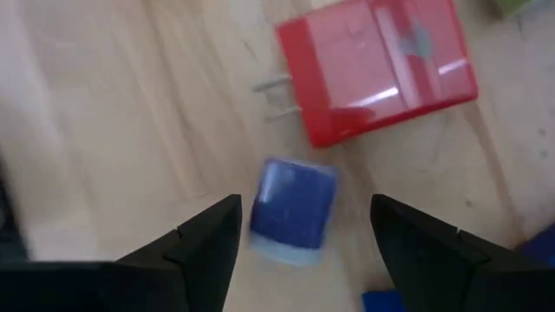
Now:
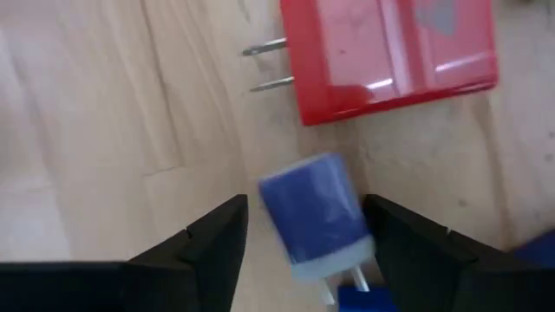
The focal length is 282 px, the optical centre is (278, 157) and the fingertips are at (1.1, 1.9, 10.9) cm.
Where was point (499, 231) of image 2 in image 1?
[507, 227]
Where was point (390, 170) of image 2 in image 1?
[397, 180]
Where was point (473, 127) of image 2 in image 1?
[469, 132]
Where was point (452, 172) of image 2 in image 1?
[455, 175]
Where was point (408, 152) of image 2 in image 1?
[411, 161]
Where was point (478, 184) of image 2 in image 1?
[481, 184]
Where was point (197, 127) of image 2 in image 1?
[218, 158]
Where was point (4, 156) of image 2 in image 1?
[49, 199]
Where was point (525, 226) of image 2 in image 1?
[532, 220]
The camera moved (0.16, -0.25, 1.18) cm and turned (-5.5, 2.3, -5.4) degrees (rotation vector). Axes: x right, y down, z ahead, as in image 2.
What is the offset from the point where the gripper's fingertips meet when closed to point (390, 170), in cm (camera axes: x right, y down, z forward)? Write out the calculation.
Same point in image 1: (397, 180)
Lens distortion: small
Corrected for the turn = (397, 180) rotated by (5.5, -2.3, 5.4) degrees = (382, 163)
Parallax in x = 382 - 390 = -8 px, too small to triangulate
Depth: about 10.7 cm
Right of the camera = (x - centre x) * depth / focal length = (390 - 278) * 10.7 / 282 = 4.2 cm
Down from the camera = (y - centre y) * depth / focal length = (170 - 157) * 10.7 / 282 = 0.5 cm
From the fingertips = (right, down, depth) - fingertips = (4.2, 0.5, 10.7) - (1.1, 1.9, 10.9) = (3.1, -1.4, -0.2) cm
Between the fingers? maybe
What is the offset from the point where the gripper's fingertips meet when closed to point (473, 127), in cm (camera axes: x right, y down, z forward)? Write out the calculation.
Same point in image 1: (469, 132)
Lens distortion: small, but there's too little parallax to triangulate reliably
Depth: about 10.1 cm
Right of the camera = (x - centre x) * depth / focal length = (473 - 278) * 10.1 / 282 = 7.0 cm
Down from the camera = (y - centre y) * depth / focal length = (127 - 157) * 10.1 / 282 = -1.1 cm
From the fingertips = (right, down, depth) - fingertips = (7.0, -1.1, 10.1) - (1.1, 1.9, 10.9) = (5.9, -3.0, -0.8) cm
Between the fingers? no
